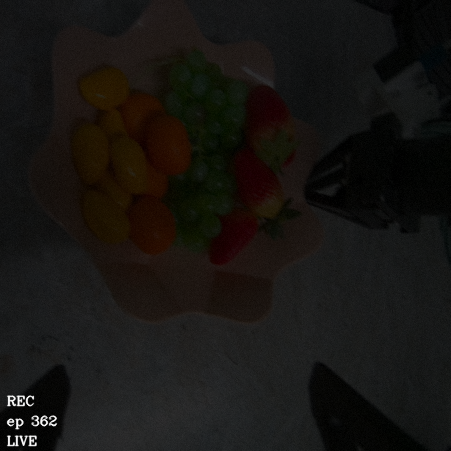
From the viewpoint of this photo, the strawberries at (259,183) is 21 cm away.
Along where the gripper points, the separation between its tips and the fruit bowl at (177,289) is 9 cm.
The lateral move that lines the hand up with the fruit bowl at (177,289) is 1 cm to the left.
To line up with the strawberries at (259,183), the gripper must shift right.
